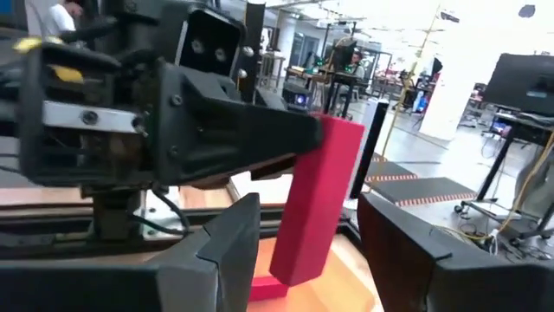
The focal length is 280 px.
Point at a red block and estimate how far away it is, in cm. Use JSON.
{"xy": [324, 167], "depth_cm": 11.9}
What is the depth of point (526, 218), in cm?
255.2
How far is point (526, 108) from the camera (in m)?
2.306
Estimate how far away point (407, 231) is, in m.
0.072
